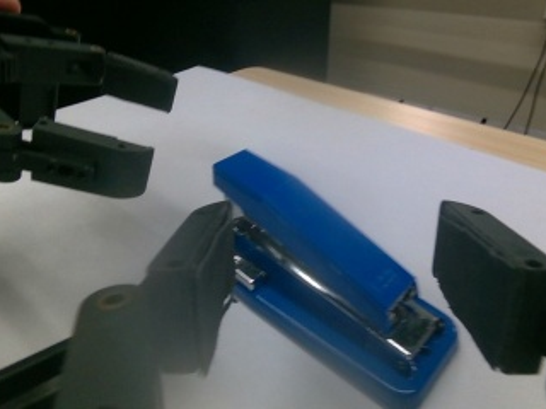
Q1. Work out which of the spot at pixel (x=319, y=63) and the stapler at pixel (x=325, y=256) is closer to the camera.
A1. stapler at pixel (x=325, y=256)

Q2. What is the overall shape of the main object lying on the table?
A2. Long and narrow

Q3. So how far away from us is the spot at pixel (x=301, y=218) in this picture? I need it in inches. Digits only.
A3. 6.3

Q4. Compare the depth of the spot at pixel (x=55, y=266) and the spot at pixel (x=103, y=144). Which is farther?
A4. spot at pixel (x=55, y=266)

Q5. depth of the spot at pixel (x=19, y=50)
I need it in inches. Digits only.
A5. 7.2

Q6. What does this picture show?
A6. A blue stapler rests on a white surface between the dark fingers of a gripper.

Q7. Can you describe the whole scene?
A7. A blue stapler with shiny metal parts sits on a white tabletop, with dark gripper fingers on either side of it. Another dark gripper reaches in from the upper left. Behind the white surface are a light wood-coloured edge, a dark area, a pale wall and some thin cables at the right.

